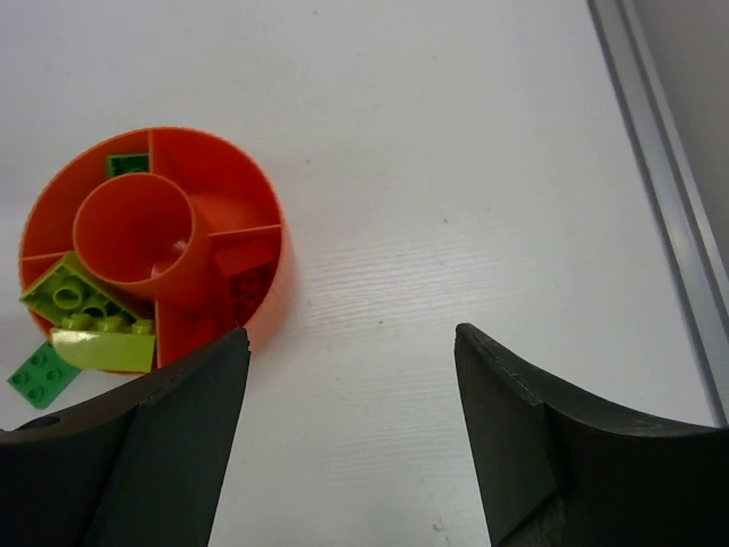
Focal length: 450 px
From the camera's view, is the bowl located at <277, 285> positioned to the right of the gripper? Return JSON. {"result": false}
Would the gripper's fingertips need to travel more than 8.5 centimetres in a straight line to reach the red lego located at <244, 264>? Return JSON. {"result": true}
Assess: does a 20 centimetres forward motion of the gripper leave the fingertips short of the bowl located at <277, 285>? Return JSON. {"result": false}
